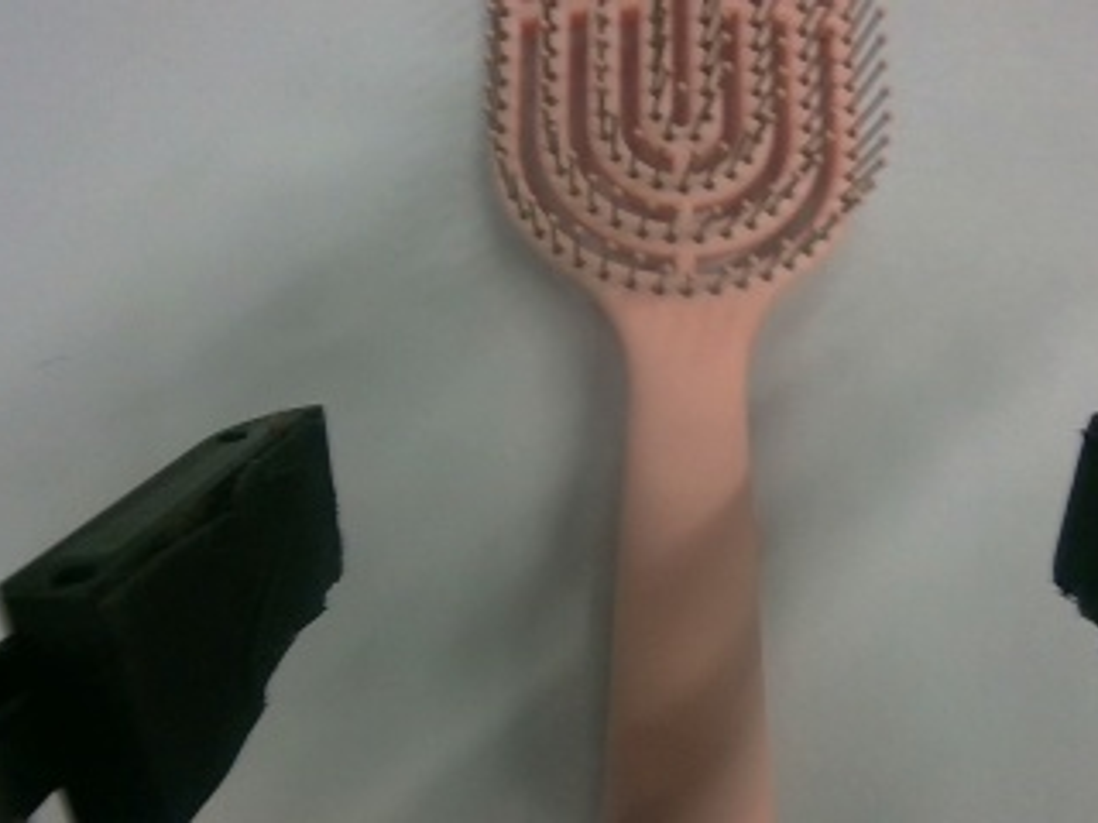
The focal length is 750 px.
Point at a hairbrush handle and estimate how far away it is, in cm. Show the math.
Position in the image: (684, 694)
Endpoints: (619, 562), (756, 562)
Size in pixels = 756 - 619 = 137 px
True size ≈ 2.3 cm
Distance = focal length × true size / size in pixels = 750 × 2.3 / 137 = 12.6 cm
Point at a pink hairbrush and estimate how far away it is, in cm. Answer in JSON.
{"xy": [691, 114], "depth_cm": 13.9}
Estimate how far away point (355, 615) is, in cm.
14.4
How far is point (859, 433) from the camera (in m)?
0.148
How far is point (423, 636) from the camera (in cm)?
14.4
